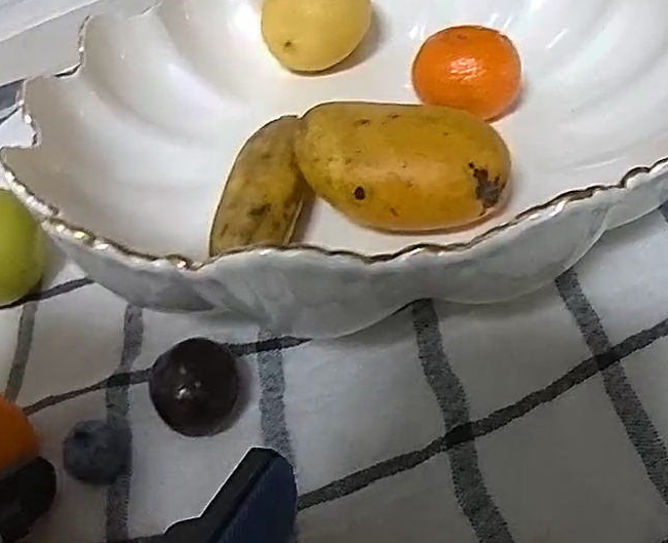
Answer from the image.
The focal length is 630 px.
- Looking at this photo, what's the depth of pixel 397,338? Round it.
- 8 in
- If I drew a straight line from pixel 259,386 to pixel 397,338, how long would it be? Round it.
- 2 in
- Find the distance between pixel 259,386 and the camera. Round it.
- 8 in
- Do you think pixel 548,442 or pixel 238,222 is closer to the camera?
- Pixel 548,442
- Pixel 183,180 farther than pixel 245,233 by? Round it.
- 3 in
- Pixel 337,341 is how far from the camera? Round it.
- 8 in
